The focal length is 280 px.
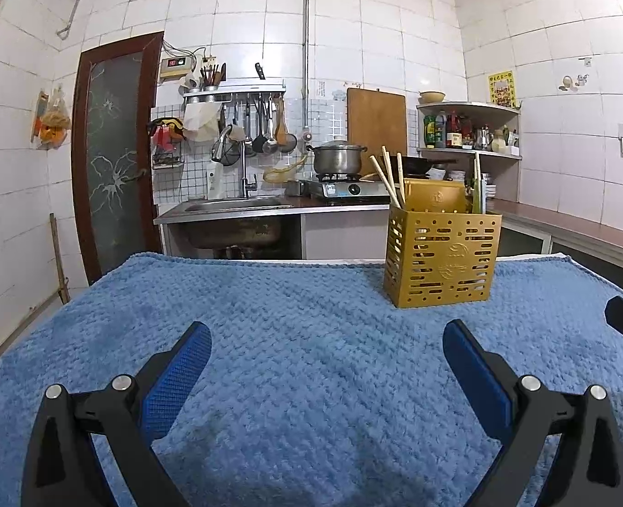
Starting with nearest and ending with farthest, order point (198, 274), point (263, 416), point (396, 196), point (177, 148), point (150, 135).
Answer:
point (263, 416) → point (396, 196) → point (198, 274) → point (150, 135) → point (177, 148)

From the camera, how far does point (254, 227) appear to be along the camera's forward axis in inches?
47.72

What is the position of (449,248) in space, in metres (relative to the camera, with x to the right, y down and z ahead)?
(0.178, -0.005, 0.337)

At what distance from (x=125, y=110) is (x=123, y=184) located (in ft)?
1.562

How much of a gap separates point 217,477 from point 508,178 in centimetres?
215.0

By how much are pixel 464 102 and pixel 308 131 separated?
103.3cm

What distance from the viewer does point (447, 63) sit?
1.675 m

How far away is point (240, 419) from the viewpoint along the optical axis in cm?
19.2

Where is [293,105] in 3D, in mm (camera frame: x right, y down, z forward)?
(-116, -888, 1542)

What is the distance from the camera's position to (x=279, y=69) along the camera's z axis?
1459mm

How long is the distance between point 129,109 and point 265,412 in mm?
1869

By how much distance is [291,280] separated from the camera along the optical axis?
1.472ft

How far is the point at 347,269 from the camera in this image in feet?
1.626

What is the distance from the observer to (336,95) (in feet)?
5.214

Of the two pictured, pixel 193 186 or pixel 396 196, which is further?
pixel 193 186

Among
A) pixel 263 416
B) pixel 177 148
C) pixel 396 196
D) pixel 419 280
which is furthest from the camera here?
pixel 177 148

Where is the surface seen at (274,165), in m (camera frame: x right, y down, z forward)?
(-0.220, -0.515, 1.597)

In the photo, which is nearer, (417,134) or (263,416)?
(263,416)

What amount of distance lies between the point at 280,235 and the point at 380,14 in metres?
1.770

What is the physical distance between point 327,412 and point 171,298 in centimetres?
29.2

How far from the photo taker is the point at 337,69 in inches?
60.42

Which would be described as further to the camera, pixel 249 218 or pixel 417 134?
pixel 417 134

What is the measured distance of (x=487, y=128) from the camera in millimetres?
1519
